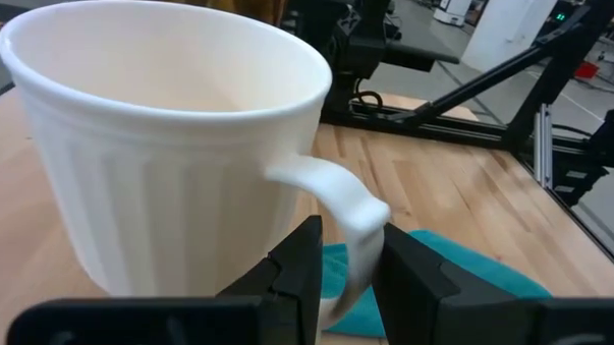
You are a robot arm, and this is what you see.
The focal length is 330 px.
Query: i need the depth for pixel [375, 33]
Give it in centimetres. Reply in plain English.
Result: Roughly 47.9 cm.
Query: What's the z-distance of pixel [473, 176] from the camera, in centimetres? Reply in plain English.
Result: Roughly 54.4 cm from the viewpoint.
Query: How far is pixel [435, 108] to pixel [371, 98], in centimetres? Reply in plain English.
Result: That's roughly 13.9 cm.
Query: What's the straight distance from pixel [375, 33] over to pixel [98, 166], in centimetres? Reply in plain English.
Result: The distance is about 47.1 cm.
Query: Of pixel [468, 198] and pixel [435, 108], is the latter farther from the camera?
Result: Yes.
